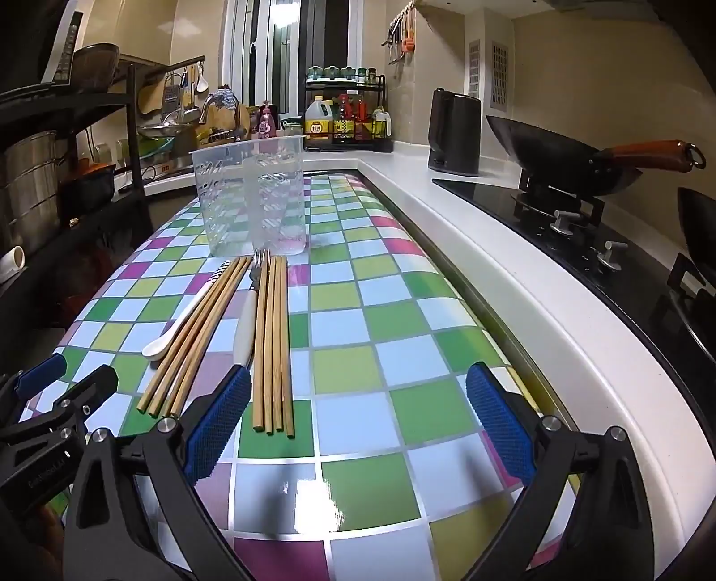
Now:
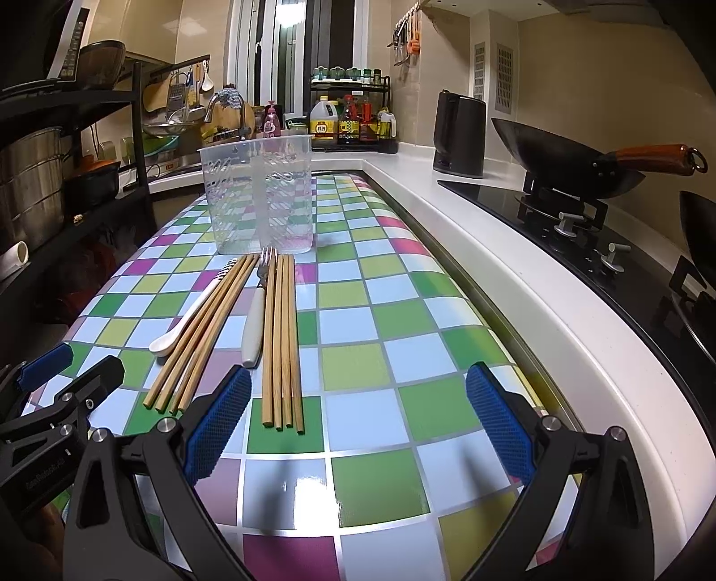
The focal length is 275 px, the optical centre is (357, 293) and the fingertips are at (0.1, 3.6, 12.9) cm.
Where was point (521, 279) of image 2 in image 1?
[515, 279]
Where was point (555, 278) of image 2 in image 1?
[551, 277]
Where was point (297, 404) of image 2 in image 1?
[288, 409]
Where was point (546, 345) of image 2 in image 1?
[540, 345]
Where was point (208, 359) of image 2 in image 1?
[200, 364]
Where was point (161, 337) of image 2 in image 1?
[154, 341]
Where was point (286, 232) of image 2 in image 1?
[279, 234]
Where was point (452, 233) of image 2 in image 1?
[446, 233]
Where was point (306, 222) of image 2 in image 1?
[299, 223]
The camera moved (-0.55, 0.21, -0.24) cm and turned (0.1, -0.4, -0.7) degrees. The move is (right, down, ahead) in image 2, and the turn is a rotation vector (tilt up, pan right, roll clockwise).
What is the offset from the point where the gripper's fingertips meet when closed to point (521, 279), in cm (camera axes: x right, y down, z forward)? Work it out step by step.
Same point in image 1: (515, 279)
Lens distortion: too large to triangulate
Estimated depth ≈ 20.3 cm
Right of the camera ≈ 13.9 cm
Down from the camera ≈ -1.1 cm
Offset = (right, down, depth) − fingertips = (13.9, -1.1, 20.3) − (0.1, 3.6, 12.9) = (13.8, -4.7, 7.4) cm
Between the fingers? no
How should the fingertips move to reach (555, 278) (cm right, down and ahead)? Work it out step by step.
Same point in image 1: (551, 277)
Lens distortion: too large to triangulate
Estimated depth ≈ 21.3 cm
Right of the camera ≈ 19.0 cm
Down from the camera ≈ -1.4 cm
Offset = (right, down, depth) − fingertips = (19.0, -1.4, 21.3) − (0.1, 3.6, 12.9) = (18.9, -5.0, 8.4) cm
Between the fingers? no
